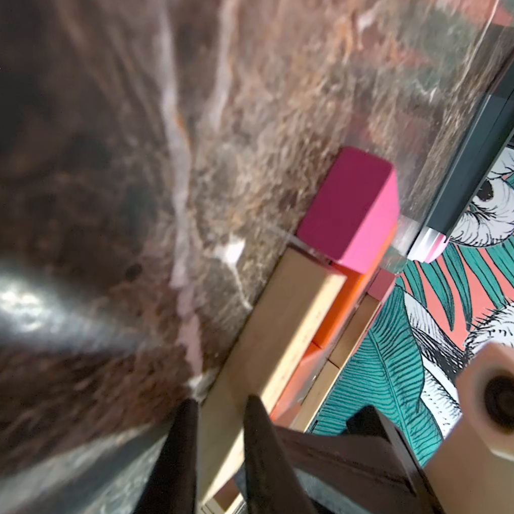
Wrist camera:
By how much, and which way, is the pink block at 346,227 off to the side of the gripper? 3.4cm to the right to line up with the pink block at 346,227.
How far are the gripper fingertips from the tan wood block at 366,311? It's 29.6cm.
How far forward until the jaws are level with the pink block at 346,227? 1.9cm or so.
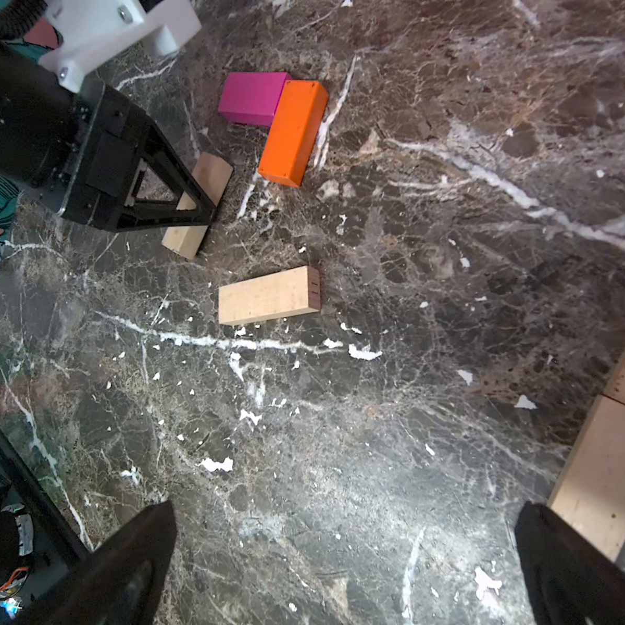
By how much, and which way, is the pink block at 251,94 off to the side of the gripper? 6.7cm to the left to line up with the pink block at 251,94.
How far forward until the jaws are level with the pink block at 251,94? 23.0cm or so.
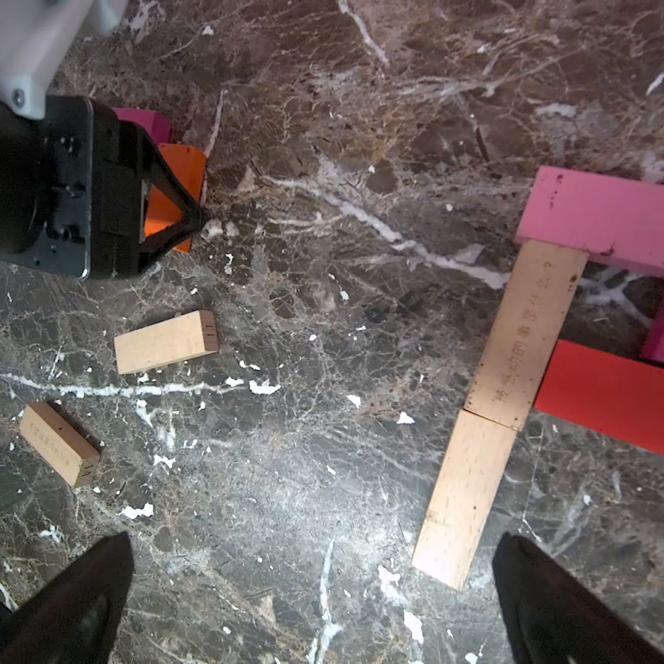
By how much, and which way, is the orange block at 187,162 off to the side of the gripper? 8.0cm to the left to line up with the orange block at 187,162.
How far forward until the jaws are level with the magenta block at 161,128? 22.1cm or so.
